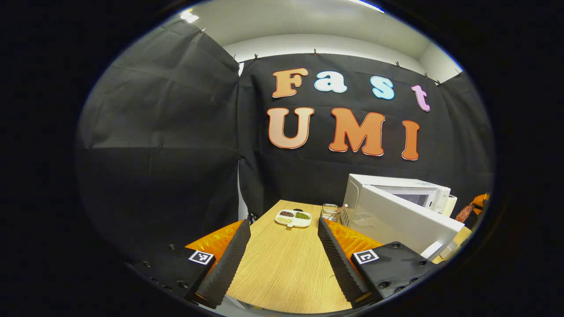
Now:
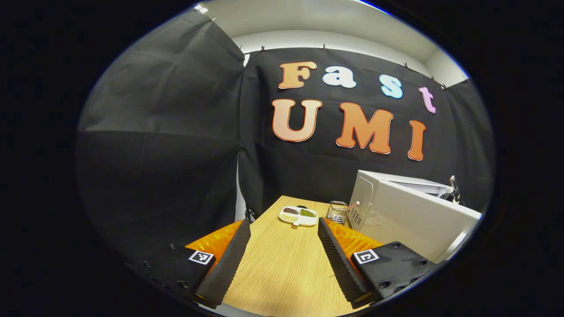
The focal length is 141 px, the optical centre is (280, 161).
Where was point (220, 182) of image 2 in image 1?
[222, 189]
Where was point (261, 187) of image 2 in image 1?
[261, 192]
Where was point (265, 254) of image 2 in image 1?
[261, 252]
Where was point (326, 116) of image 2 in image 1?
[318, 122]
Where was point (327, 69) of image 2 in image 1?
[318, 75]
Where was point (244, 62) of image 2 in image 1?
[239, 72]
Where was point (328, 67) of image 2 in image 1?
[320, 73]
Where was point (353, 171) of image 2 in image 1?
[346, 175]
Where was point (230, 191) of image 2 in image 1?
[232, 197]
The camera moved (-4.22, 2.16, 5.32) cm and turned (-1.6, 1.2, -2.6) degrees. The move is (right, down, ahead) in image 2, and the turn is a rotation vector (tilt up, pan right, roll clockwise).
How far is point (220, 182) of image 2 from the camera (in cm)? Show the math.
Match in image 1: (222, 189)
Lens distortion: too large to triangulate
Depth by eye ≈ 85.1 cm
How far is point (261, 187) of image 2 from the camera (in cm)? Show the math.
Match in image 1: (261, 192)
Lens distortion: small
Without the rotation = (261, 192) rotated by (1.6, -1.2, 2.6) degrees = (257, 187)
Parallax in x = 257 - 261 = -4 px, too small to triangulate
Depth by eye ≈ 111.2 cm
